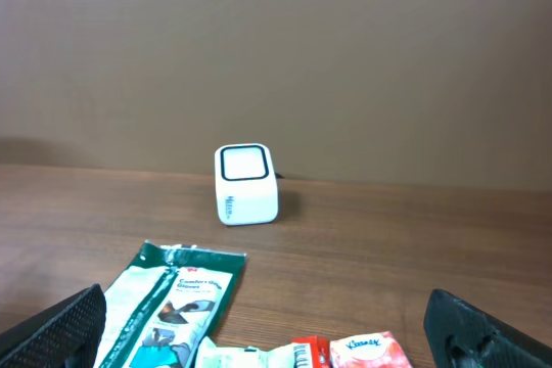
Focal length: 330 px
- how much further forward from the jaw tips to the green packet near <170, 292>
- About 19.8cm.
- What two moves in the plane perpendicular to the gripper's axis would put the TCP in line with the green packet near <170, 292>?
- It's 10.2cm left and 18.0cm down.
